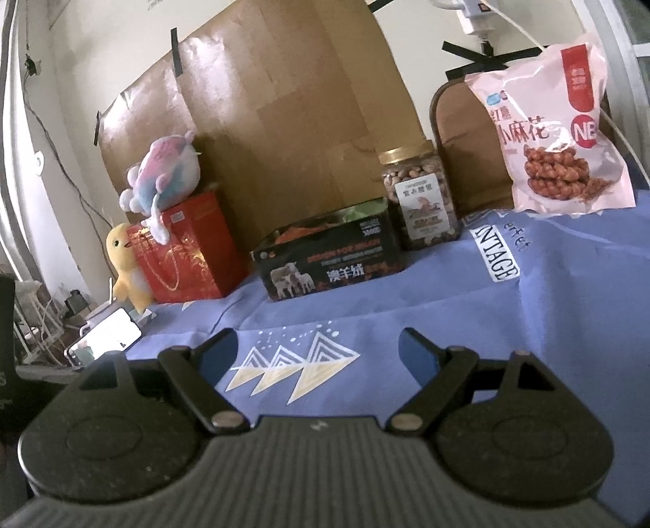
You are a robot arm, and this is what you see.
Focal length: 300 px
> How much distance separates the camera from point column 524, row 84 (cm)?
27.5 centimeters.
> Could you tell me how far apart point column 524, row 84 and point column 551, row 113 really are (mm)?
54 millimeters.
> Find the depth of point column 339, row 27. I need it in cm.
39.3 centimeters.
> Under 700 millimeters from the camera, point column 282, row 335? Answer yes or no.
Yes.
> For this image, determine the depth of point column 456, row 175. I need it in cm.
44.6 centimeters.
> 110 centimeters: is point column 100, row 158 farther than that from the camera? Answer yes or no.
No.
